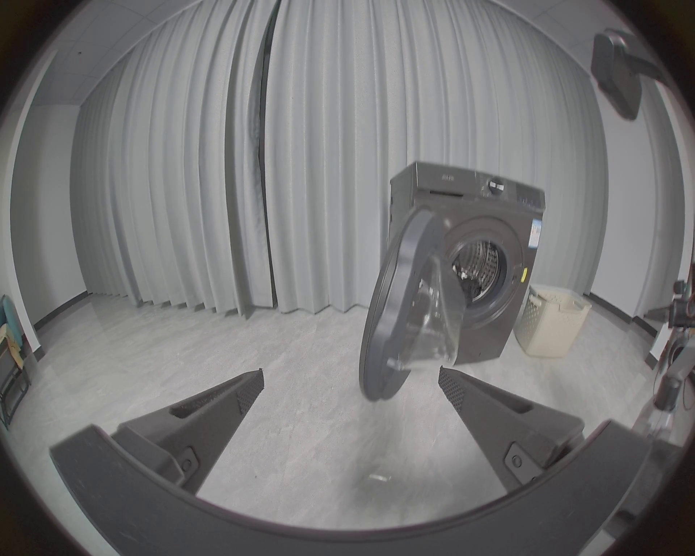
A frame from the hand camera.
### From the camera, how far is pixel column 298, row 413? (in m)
Depth: 0.60 m.

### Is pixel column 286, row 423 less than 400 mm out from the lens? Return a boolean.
false

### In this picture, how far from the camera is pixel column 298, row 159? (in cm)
Maybe 93 cm.

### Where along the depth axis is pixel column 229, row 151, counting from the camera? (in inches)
Looks like 33 in.

